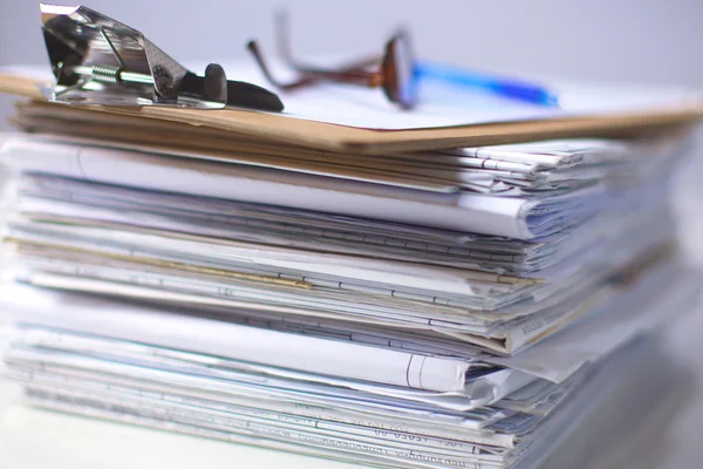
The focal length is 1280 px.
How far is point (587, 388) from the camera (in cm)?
79.8
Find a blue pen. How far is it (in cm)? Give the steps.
Location: (486, 83)
Endpoints: (414, 67), (558, 99)
Size in pixels = sqrt((558 - 414)**2 + (99 - 67)**2) = 148 px
True size ~ 11.1 cm
Depth = focal length * true size / size in pixels = 1280 * 11.1 / 148 = 96.0 cm
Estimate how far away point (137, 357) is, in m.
0.749
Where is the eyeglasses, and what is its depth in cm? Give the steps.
Location: (355, 72)
Endpoints: (247, 48), (414, 76)
Size in pixels = sqrt((414 - 247)**2 + (76 - 48)**2) = 169 px
True size ~ 11.7 cm
Depth = focal length * true size / size in pixels = 1280 * 11.7 / 169 = 88.6 cm
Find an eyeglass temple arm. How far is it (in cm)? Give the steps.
Location: (316, 74)
Endpoints: (259, 66), (381, 83)
Size in pixels = sqrt((381 - 259)**2 + (83 - 66)**2) = 123 px
True size ~ 8.8 cm
Depth = focal length * true size / size in pixels = 1280 * 8.8 / 123 = 91.6 cm
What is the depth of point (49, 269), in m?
0.764
